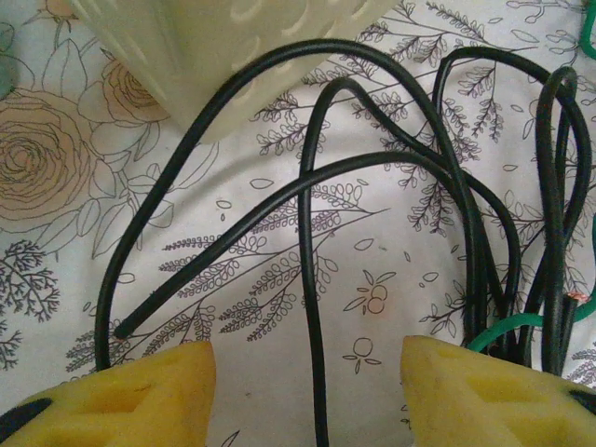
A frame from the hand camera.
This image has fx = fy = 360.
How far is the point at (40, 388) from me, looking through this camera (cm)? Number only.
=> 9.3
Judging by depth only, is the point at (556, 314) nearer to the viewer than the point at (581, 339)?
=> Yes
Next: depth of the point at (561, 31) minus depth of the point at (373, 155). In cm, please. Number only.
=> 4.4
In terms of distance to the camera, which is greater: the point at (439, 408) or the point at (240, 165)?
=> point at (240, 165)
